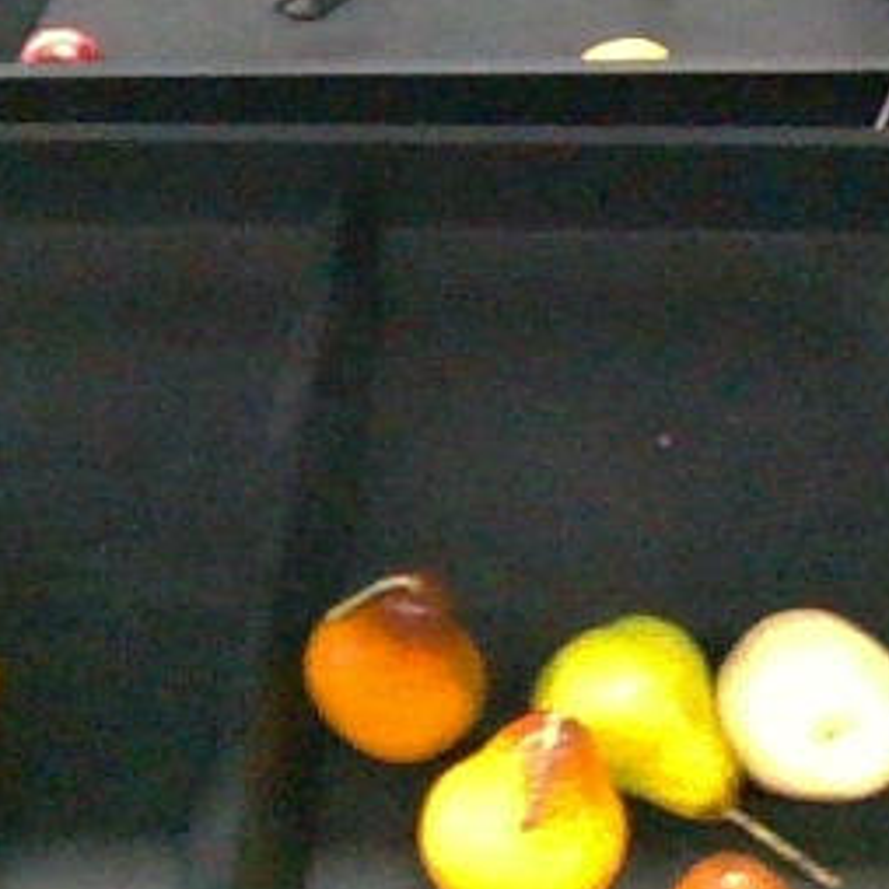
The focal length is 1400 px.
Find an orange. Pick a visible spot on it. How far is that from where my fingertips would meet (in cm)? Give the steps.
Where the fingertips would meet: at (439, 658), depth: about 10.0 cm
Orange: at (393, 663), depth: about 58.1 cm
Forward = object depth - fingertip depth = 58.1 - 10.0 = 48.1 cm
Right of the fingertips: about 1.8 cm
Down from the fingertips: about 11.0 cm
Total distance = sqrt(forward^2 + right^2 + down^2) = sqrt(48.1^2 + 1.8^2 + 11.0^2) = 49.4 cm
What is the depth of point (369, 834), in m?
0.56
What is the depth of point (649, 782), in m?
0.56
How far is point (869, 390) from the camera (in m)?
0.82
